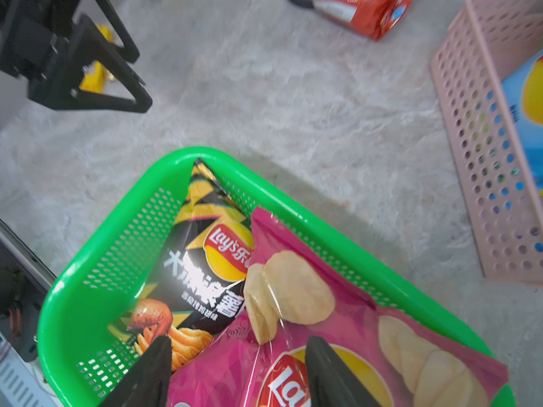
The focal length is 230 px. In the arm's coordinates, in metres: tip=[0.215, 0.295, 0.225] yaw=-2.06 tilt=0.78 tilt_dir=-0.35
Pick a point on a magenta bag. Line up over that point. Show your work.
Magenta bag: at (242, 373)
Where the gripper would land: (253, 323)
Error right in the image ≈ -0.008 m
Error up in the image ≈ -0.032 m
Image right, in the arm's axes = (cos(yaw), sin(yaw)) = (cos(-2.06), sin(-2.06)) = (-0.470, -0.883)
Image up, in the arm's axes = (-sin(yaw), cos(yaw)) = (0.883, -0.470)
Move = error right · image right + error up · image up = -0.008 · (-0.470, -0.883) + (-0.032) · (0.883, -0.470) = (-0.024, 0.022) m
Target = tip + move = (0.215, 0.295) + (-0.024, 0.022) = (0.191, 0.317) m
Distance to move = √((-0.024)² + 0.022²) = 0.033 m
Lined up before moving (within 0.02 m)? 0.033 ≥ 0.02, so no
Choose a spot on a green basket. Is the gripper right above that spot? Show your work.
Green basket: at (86, 361)
Where the gripper would land: (253, 323)
Error right in the image ≈ -0.180 m
Error up in the image ≈ -0.046 m
Image right, in the arm's axes = (cos(yaw), sin(yaw)) = (cos(-2.06), sin(-2.06)) = (-0.470, -0.883)
Image up, in the arm's axes = (-sin(yaw), cos(yaw)) = (0.883, -0.470)
Move = error right · image right + error up · image up = -0.180 · (-0.470, -0.883) + (-0.046) · (0.883, -0.470) = (0.044, 0.181) m
Target = tip + move = (0.215, 0.295) + (0.044, 0.181) = (0.259, 0.476) m
Distance to move = √(0.044² + 0.181²) = 0.186 m
Lined up (within 0.02 m)? 0.186 ≥ 0.02, so no
